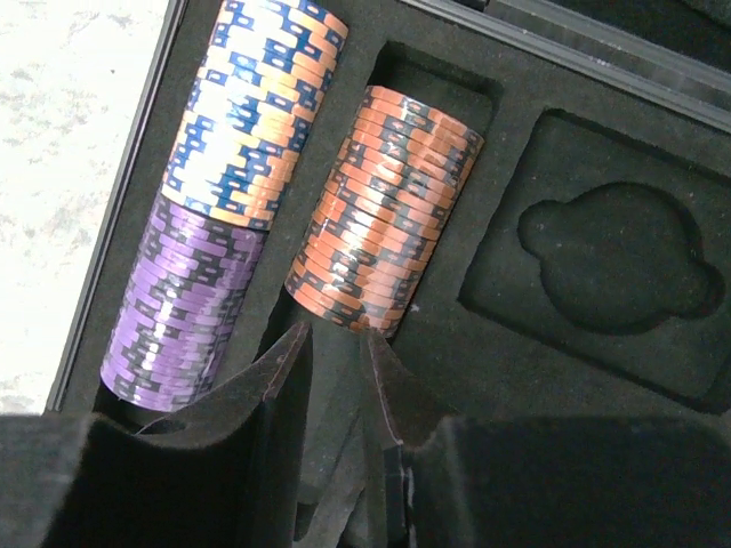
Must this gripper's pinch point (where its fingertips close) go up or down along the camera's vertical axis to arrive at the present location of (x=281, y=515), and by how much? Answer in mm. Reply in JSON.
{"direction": "down", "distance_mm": 27}

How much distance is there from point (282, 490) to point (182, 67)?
13.3 centimetres

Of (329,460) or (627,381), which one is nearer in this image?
(627,381)

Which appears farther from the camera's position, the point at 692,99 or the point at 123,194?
the point at 123,194

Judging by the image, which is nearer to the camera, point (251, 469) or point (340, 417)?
point (251, 469)

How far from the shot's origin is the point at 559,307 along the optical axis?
0.172m

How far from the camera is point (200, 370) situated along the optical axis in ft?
0.543

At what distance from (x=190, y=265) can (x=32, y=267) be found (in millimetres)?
134

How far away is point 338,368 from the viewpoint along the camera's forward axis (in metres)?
0.186

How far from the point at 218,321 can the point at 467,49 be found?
0.115 metres

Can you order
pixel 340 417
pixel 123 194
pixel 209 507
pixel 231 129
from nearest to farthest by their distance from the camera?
pixel 209 507 → pixel 231 129 → pixel 123 194 → pixel 340 417

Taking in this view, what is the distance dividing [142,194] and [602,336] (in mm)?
162

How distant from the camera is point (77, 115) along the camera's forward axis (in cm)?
21.7

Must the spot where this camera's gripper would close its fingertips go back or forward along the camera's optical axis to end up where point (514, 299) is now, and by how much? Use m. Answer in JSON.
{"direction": "forward", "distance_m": 0.019}

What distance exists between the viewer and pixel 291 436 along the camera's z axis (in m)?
0.105

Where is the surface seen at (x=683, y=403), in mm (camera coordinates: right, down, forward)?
(101, 41, 159)

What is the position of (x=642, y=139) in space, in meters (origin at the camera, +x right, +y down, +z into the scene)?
(0.082, -0.040, 0.147)

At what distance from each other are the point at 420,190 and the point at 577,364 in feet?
0.248

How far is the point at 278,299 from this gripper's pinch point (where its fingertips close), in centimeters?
2.8

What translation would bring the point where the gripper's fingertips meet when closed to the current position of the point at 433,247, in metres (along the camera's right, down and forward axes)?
(0.031, -0.026, 0.007)

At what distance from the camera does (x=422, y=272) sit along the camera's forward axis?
0.514 ft

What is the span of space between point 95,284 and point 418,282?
114mm

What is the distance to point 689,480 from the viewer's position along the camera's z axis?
31 mm

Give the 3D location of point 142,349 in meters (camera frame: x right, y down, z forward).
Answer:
(-0.072, 0.024, 0.157)

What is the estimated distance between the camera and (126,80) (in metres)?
0.212

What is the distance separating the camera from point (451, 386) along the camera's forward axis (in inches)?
6.46

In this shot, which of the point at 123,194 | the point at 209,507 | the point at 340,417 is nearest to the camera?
the point at 209,507
